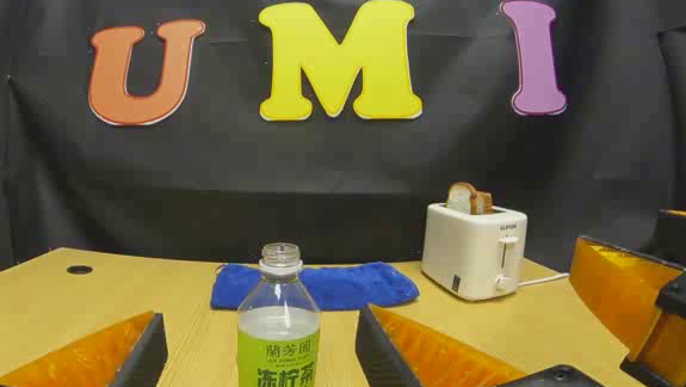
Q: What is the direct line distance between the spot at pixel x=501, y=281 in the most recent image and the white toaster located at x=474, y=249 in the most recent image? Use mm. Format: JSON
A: {"estimate_mm": 81}
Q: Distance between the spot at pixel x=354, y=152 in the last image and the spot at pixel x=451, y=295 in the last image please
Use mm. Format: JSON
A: {"estimate_mm": 368}
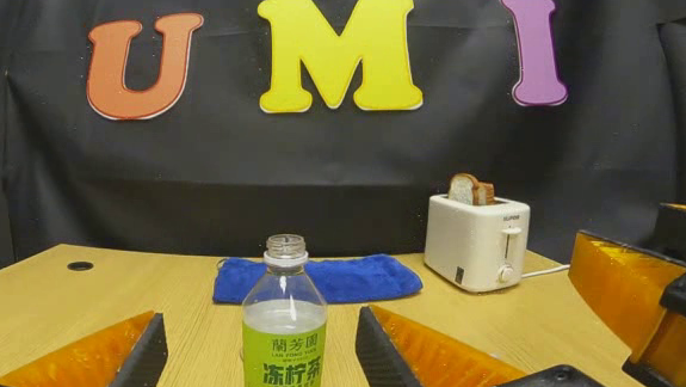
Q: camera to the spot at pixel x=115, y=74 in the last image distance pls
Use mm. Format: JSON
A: {"estimate_mm": 710}
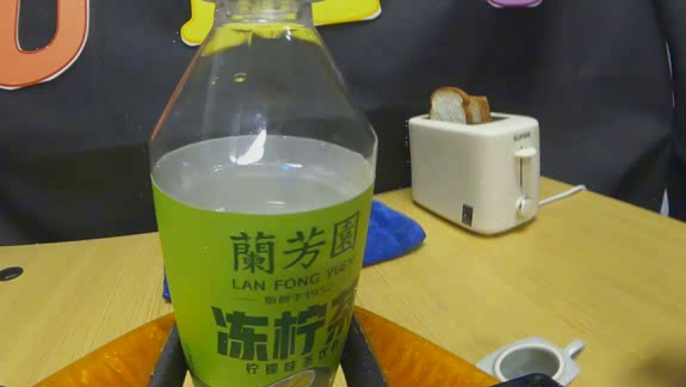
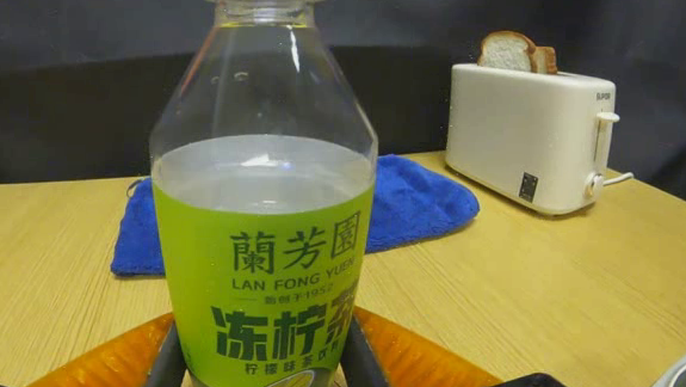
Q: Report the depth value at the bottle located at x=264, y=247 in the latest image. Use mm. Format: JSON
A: {"estimate_mm": 83}
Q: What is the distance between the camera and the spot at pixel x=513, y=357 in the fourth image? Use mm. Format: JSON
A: {"estimate_mm": 186}
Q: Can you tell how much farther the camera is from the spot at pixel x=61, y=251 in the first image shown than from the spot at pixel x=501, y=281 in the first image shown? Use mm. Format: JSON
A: {"estimate_mm": 113}
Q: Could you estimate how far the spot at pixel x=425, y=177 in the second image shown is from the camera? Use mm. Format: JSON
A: {"estimate_mm": 772}
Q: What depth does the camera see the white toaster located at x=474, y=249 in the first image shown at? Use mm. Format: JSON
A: {"estimate_mm": 573}
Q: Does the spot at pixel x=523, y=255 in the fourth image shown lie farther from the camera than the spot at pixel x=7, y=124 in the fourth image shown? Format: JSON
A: {"estimate": false}
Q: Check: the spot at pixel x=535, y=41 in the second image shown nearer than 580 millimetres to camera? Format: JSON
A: {"estimate": false}
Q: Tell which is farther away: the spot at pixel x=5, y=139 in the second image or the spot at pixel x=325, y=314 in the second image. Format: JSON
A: {"estimate": "spot at pixel x=5, y=139 in the second image"}
